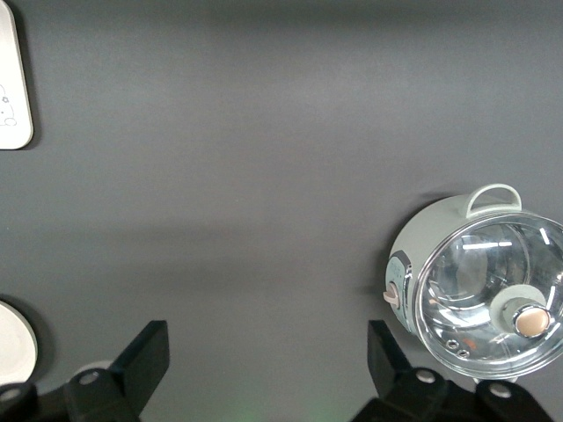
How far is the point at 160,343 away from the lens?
0.145 m

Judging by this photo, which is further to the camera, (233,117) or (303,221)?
(303,221)

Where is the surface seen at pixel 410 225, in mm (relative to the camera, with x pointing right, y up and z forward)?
(204, -21, 546)

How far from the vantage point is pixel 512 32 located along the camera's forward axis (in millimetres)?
499

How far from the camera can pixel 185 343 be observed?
0.623 m

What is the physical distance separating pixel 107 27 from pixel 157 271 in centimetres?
39.0

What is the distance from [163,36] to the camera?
0.503 metres

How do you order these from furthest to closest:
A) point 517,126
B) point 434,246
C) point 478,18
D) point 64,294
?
point 64,294, point 517,126, point 478,18, point 434,246

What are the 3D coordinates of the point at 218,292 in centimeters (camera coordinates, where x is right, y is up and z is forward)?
(-11.5, -14.1, 59.9)

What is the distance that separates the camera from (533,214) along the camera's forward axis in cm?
44.7

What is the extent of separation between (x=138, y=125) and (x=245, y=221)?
0.228m

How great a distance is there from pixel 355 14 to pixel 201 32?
0.228 meters

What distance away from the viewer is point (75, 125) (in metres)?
0.532

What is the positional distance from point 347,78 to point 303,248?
0.918ft

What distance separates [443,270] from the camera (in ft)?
1.888

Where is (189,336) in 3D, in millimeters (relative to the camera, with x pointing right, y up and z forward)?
(-172, -227, 620)

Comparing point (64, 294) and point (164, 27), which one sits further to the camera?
point (64, 294)

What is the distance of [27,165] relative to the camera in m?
0.548

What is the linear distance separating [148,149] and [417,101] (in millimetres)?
429

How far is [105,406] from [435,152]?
0.557 meters

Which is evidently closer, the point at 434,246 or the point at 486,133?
the point at 434,246

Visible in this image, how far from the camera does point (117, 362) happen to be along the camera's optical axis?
0.385 ft

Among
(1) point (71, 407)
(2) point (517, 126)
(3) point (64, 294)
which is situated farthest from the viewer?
(3) point (64, 294)
